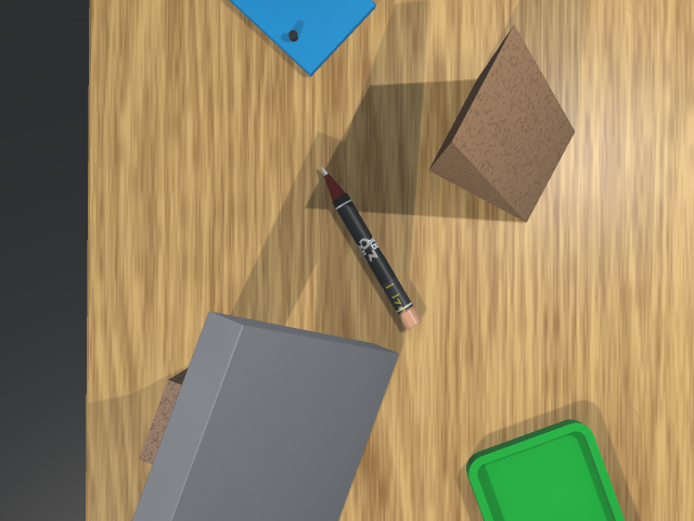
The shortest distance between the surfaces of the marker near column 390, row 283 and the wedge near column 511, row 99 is 2.2 inches.
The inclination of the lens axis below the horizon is 89°.
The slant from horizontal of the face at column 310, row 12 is 0°.
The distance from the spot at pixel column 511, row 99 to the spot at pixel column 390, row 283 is 6.2 inches.
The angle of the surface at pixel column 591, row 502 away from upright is 90°.
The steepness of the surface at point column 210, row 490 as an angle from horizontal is 66°.
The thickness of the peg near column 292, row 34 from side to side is 0.2 inches.
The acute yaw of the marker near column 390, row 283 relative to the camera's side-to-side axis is 60°.
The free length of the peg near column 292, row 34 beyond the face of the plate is 0.4 inches.
